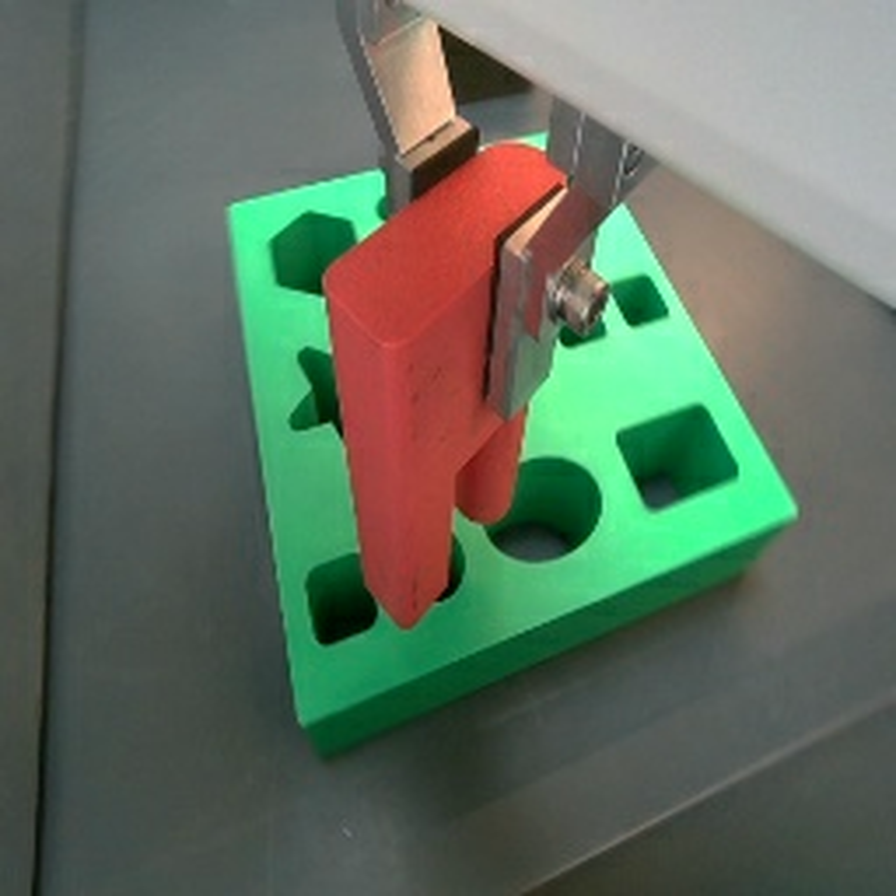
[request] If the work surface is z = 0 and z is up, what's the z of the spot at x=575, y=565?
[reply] It's 49 millimeters up.
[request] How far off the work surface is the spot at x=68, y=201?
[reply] It's 0 millimeters up.
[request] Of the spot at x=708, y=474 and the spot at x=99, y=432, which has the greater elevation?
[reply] The spot at x=708, y=474 is higher.
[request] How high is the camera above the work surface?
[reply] It's 262 millimeters up.
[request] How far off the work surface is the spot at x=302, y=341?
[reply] Its height is 50 millimeters.
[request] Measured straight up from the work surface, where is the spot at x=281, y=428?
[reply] It's 50 millimeters up.
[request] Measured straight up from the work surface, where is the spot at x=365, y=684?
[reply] It's 49 millimeters up.
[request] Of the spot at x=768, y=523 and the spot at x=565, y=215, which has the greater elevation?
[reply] It's the spot at x=565, y=215.
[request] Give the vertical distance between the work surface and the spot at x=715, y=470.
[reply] Its height is 35 millimeters.
